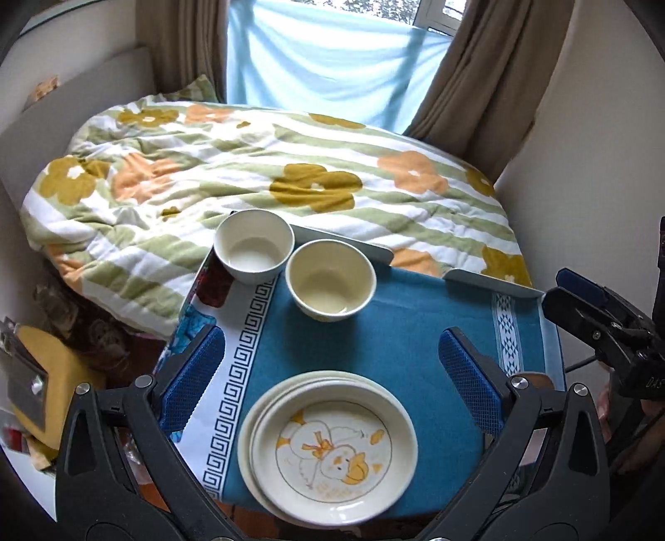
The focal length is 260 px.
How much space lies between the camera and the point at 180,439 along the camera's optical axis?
7.90 inches

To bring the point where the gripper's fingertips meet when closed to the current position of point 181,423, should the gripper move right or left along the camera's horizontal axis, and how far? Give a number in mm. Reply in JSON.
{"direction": "left", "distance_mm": 52}

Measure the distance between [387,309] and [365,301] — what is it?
0.273 ft

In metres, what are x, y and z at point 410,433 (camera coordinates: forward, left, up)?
(0.226, -0.086, -0.196)

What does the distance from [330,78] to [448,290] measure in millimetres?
1270

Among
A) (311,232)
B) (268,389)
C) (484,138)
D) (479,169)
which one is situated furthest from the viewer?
(479,169)

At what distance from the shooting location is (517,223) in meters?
0.98

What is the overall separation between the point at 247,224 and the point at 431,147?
1.08 meters

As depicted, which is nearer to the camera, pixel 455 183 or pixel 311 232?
pixel 311 232

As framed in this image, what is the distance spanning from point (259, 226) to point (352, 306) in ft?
0.59

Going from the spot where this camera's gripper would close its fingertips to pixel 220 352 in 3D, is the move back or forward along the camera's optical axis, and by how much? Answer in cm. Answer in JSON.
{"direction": "back", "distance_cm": 2.9}

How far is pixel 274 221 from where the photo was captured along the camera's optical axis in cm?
37.0

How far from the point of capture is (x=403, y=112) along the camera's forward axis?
1260 millimetres

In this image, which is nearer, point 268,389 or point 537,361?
point 268,389

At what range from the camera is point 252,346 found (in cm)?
29.8

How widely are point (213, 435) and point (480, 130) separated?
5.091 ft

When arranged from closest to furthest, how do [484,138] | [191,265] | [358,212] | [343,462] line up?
[343,462]
[191,265]
[358,212]
[484,138]

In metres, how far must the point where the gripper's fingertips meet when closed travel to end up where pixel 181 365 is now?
0.08

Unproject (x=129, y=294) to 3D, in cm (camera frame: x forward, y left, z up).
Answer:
(48.3, 50.4, -9.6)

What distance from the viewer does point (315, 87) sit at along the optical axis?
1.19 metres

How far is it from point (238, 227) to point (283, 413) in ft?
0.85

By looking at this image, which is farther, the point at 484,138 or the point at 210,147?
the point at 484,138

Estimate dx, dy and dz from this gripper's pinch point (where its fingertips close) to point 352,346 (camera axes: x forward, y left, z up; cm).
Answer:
(19.4, -2.6, -8.5)

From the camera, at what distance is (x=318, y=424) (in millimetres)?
237

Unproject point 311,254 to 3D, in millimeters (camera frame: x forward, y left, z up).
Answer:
(343, 29, 1)

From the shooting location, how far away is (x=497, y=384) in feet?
0.21

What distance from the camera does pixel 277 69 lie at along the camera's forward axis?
3.681 feet
